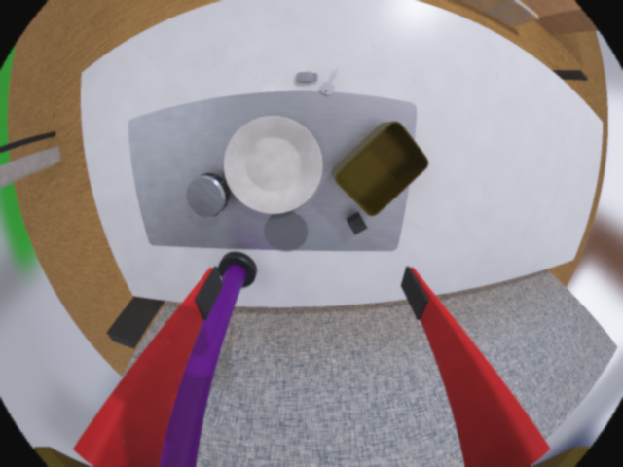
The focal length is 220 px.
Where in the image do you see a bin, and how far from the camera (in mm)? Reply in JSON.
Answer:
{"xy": [381, 167], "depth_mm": 383}

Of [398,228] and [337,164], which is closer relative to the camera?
[337,164]

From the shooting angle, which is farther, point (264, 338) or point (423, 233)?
point (264, 338)

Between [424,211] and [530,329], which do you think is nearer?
[424,211]

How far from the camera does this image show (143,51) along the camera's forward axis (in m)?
0.251

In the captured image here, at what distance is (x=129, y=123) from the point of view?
0.322m

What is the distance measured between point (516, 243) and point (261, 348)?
858mm

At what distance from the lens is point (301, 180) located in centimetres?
38.9

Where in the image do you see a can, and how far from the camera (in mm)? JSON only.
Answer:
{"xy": [207, 195], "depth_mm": 370}

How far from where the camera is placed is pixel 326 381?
482 mm

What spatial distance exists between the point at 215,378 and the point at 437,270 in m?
0.670

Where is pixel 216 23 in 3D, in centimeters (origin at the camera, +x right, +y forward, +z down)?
(-18.1, 25.0, -40.0)

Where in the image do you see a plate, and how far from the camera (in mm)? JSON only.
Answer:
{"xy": [273, 164], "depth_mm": 379}

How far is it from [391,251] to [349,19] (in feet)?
1.611

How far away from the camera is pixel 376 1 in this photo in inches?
9.15

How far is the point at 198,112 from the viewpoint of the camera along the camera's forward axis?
0.331 metres

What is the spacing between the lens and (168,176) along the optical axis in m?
0.384

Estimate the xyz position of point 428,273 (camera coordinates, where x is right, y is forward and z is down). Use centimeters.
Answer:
(30.1, 50.0, 10.4)

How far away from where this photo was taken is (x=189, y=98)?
31.8 centimetres

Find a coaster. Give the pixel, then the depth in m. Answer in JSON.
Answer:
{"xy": [285, 231], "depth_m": 0.438}

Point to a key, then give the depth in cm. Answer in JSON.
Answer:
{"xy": [329, 85], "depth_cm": 31.7}

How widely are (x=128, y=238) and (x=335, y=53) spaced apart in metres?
0.651

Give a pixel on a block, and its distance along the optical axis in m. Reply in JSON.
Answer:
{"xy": [356, 223], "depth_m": 0.405}
